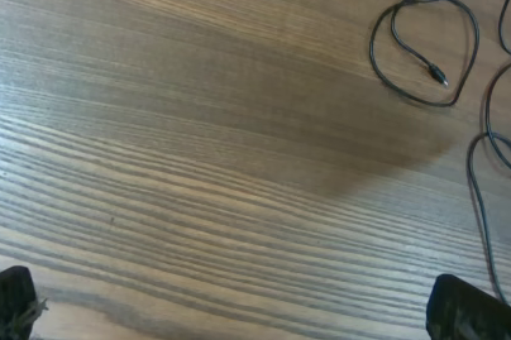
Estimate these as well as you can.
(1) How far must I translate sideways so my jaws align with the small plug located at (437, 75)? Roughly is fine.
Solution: 20 centimeters to the right
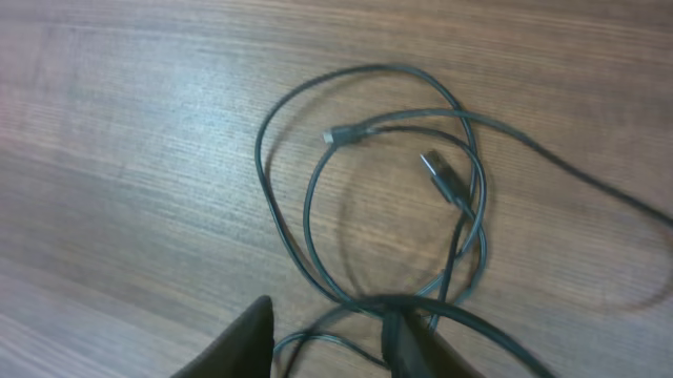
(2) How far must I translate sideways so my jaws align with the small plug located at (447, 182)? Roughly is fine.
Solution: 6 centimeters to the right
